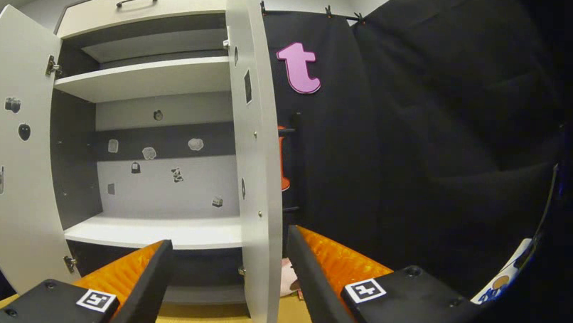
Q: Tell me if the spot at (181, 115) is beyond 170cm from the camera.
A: no
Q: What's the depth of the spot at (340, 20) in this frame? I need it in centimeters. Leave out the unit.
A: 110.7
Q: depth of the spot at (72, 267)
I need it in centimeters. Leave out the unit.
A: 32.8
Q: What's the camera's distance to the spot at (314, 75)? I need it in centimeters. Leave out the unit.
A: 103.5
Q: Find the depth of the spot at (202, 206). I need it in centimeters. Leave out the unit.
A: 72.5
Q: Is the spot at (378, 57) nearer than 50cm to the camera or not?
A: no
